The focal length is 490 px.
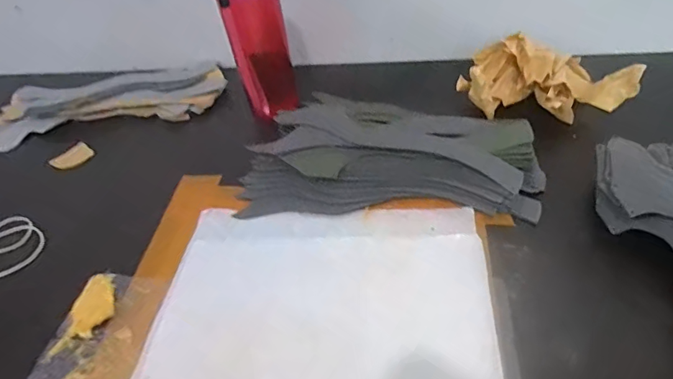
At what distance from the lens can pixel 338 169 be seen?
0.48 metres

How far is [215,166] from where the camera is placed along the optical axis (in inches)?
27.62

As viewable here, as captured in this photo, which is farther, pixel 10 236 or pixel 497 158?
pixel 10 236

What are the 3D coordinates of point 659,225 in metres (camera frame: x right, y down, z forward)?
(0.262, 0.030, 0.374)

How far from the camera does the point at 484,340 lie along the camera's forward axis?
0.35 meters

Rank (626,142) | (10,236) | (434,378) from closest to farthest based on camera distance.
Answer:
(434,378)
(626,142)
(10,236)

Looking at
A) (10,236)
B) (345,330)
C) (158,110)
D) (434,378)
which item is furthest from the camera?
(158,110)

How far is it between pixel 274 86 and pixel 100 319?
28.5 centimetres

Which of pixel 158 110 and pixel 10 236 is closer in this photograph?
pixel 10 236

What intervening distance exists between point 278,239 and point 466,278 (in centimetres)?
17.0

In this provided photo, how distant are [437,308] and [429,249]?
0.06 metres

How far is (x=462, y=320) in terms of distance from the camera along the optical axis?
370 millimetres

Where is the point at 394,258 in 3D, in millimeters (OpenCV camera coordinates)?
(51, 59, 423)

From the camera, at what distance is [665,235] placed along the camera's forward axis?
1.212ft

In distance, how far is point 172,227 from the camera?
48.0 cm

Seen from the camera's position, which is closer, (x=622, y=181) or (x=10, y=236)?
(x=622, y=181)

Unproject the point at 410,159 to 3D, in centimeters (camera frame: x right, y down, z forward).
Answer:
(7.4, -2.9, 48.1)

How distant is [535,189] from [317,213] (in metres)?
0.21

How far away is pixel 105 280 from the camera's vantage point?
0.45 metres

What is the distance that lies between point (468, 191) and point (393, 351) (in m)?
0.17

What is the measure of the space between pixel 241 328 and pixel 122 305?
10.9 cm

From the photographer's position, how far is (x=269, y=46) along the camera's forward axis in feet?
1.73

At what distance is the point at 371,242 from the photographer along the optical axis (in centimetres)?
44.2
